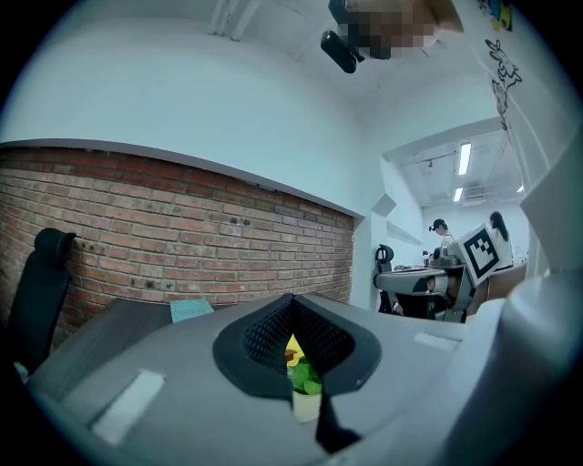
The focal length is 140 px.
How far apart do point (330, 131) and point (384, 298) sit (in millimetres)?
1487

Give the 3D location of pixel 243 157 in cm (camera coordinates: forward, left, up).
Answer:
(60.0, 23.8, 34.6)

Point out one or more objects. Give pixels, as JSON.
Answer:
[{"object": "flower", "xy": [297, 359]}]

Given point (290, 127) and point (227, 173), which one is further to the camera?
point (290, 127)

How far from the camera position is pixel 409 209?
252.4 cm

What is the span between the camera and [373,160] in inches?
46.78

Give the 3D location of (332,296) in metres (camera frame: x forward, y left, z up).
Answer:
(1.073, -0.329, -0.565)

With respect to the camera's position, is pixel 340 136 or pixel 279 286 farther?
pixel 340 136

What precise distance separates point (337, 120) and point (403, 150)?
73.7cm

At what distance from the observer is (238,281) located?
0.671m

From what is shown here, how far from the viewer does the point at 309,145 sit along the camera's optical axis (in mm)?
857

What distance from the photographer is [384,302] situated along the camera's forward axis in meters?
0.939

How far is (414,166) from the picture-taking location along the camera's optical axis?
7.293 ft

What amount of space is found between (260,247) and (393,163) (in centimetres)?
294.1

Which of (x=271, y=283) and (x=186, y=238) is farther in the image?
(x=271, y=283)

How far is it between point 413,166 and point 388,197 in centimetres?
227.2

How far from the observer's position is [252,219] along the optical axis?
746 mm

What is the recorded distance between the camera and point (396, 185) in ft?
6.702
